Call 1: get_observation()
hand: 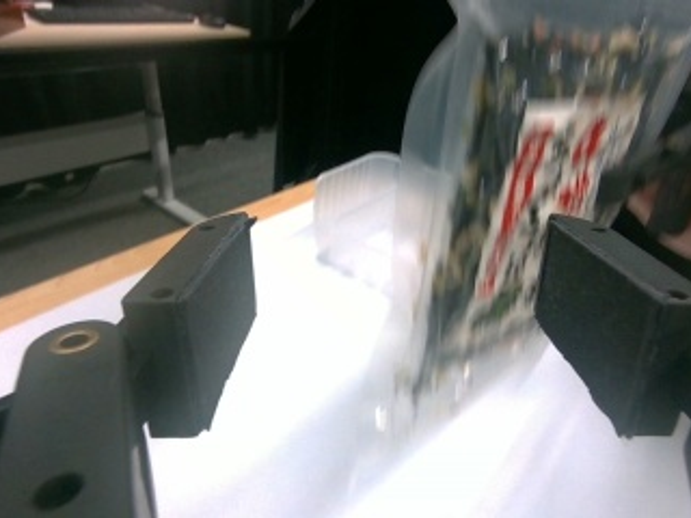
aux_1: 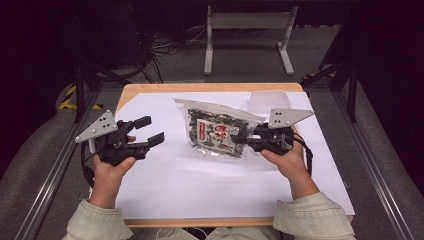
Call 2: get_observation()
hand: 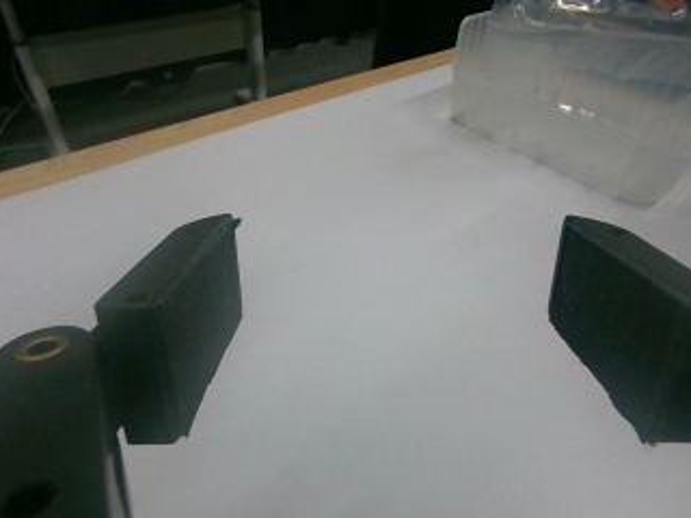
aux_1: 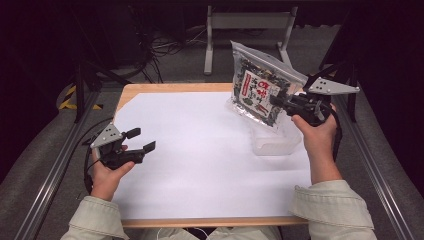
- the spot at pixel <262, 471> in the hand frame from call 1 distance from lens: 31.4 cm
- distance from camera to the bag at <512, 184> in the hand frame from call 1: 18.2 cm
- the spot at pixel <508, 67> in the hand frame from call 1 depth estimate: 15.7 cm
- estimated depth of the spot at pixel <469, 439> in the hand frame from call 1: 34.5 cm
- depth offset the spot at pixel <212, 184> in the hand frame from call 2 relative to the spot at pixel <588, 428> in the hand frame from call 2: 14.5 cm
